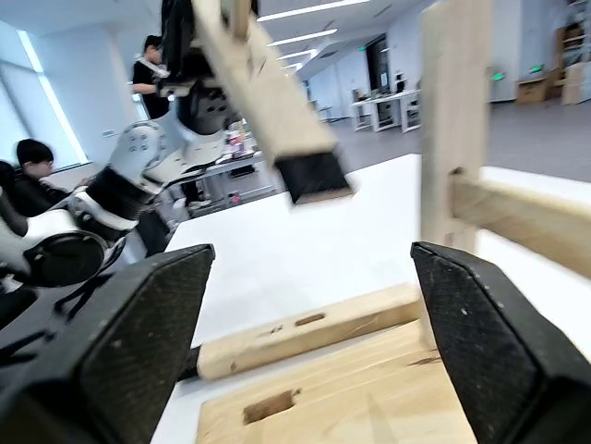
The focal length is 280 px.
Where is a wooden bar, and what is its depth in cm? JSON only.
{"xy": [261, 346], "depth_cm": 25.6}
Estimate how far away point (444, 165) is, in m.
0.158
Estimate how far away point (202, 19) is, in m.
0.167
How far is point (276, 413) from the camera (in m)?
0.193
